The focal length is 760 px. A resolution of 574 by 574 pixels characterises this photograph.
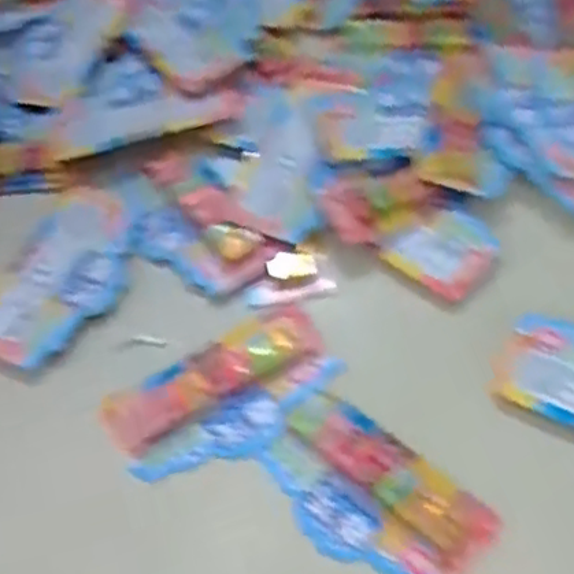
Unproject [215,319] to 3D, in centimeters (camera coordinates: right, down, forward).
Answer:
(-4.8, 2.2, 51.9)

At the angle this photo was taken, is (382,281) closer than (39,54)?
Yes

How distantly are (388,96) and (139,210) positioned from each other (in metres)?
0.209

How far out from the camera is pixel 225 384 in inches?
19.20

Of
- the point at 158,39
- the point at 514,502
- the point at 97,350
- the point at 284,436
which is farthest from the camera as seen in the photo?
the point at 158,39

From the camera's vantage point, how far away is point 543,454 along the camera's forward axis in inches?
21.93

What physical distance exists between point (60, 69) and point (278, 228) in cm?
27.3

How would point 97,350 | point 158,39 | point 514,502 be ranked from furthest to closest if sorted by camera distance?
1. point 158,39
2. point 514,502
3. point 97,350

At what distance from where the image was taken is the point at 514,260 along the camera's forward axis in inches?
20.45

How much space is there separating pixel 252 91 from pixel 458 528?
1.192 feet

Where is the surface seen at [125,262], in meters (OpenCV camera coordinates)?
(-0.115, -0.018, 0.544)

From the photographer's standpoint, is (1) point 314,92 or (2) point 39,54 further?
(2) point 39,54

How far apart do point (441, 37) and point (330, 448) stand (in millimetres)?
357

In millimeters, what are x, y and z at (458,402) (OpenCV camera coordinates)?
(122, 82, 542)

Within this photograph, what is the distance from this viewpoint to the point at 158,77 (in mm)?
634

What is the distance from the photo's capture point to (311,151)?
1.810ft

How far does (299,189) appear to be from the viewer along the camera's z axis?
54.1 cm

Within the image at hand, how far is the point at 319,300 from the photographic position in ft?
1.703

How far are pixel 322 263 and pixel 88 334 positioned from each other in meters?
0.165

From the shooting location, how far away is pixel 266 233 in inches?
21.17

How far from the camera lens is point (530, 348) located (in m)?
0.472

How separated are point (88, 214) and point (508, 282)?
30.4 centimetres

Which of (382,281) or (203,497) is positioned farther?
(382,281)
